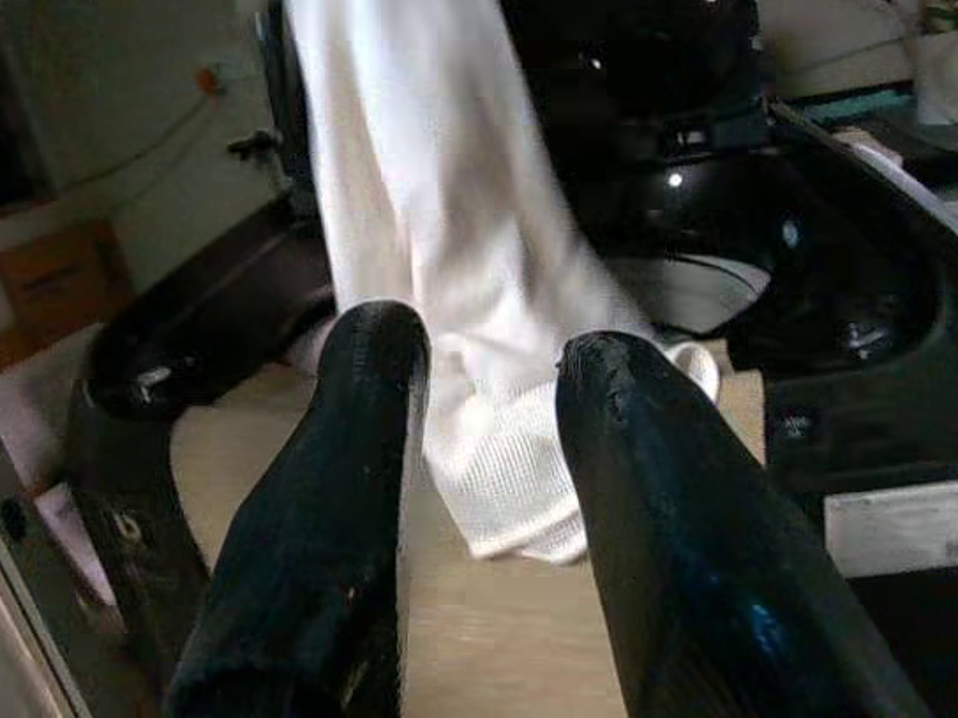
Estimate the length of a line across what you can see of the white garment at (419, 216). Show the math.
Real span: about 12.9 cm
Edges: (332, 265), (545, 148)
Apparent span = sqrt((545 - 332)^2 + (265 - 148)^2) = 243 px
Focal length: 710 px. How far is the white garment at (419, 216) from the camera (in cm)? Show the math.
Depth = focal length * real span / apparent span = 710 * 12.9 / 243 = 37.7 cm
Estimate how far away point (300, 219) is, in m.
0.838
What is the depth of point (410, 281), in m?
0.374
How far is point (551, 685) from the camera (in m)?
0.388
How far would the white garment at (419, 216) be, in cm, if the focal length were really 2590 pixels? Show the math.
Depth = focal length * real span / apparent span = 2590 * 12.9 / 243 = 137.5 cm
